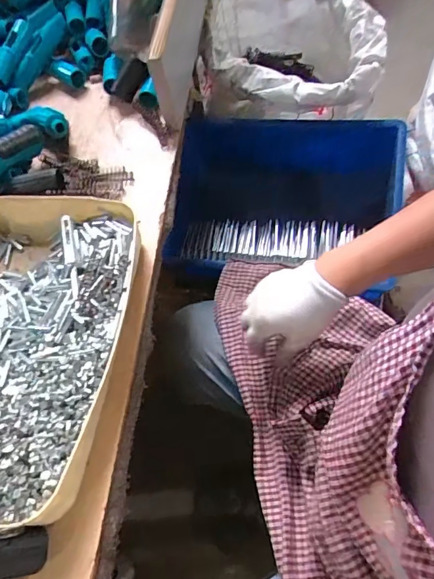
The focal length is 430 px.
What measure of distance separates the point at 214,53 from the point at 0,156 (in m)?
0.442

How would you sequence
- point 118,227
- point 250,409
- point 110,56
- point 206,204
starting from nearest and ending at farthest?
point 118,227 < point 250,409 < point 110,56 < point 206,204

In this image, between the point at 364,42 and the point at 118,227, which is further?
the point at 364,42

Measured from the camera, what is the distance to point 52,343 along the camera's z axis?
41.2cm

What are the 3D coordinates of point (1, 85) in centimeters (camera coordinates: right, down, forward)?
(-33.8, -31.9, 66.7)

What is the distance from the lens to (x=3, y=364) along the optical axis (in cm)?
41.5

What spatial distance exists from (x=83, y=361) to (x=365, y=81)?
1.990 ft

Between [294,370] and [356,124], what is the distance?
44.7cm

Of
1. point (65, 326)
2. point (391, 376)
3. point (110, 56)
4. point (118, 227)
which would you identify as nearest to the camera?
point (391, 376)

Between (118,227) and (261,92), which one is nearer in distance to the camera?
(118,227)

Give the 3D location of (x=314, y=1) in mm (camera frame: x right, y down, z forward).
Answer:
(199, -586, 867)

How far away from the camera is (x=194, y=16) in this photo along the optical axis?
3.246 feet

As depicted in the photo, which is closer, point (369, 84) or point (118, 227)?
point (118, 227)

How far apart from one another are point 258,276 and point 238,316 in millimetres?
93

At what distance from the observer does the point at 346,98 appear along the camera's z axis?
0.690 m

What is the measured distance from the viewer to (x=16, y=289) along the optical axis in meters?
0.481

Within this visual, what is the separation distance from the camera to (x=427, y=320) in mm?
292

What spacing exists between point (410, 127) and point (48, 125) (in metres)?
0.593

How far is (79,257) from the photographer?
18.35 inches

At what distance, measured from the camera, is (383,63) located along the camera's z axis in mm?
684

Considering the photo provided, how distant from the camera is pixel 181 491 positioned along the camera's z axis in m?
0.865

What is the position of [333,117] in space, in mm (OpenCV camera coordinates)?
(201, -298, 737)

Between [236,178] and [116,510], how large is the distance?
23.08 inches
